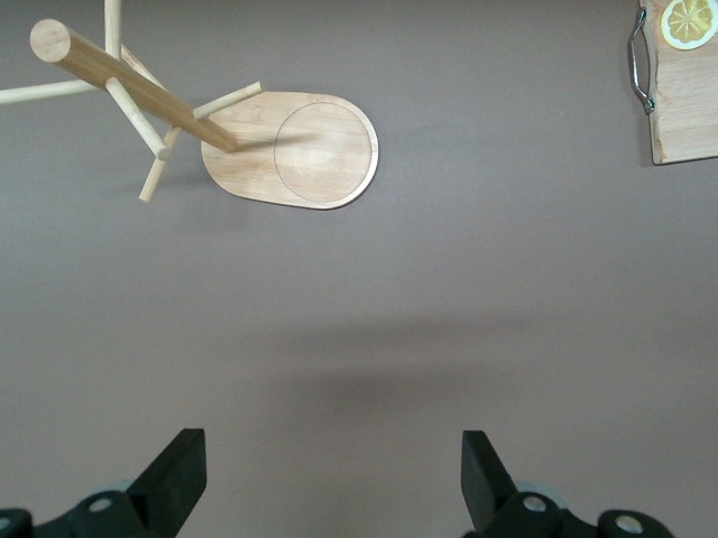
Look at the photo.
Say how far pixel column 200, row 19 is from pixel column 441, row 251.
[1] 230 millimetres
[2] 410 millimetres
[2] 410 millimetres
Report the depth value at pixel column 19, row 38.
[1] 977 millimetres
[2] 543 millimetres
[2] 543 millimetres
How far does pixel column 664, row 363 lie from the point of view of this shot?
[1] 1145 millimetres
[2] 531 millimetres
[2] 531 millimetres
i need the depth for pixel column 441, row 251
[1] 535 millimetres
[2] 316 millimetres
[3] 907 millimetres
[1] 535 millimetres
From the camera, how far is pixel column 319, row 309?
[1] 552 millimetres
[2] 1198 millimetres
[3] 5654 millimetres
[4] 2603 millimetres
[1] 552 millimetres
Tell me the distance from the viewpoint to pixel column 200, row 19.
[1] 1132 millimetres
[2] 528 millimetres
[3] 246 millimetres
[2] 528 millimetres
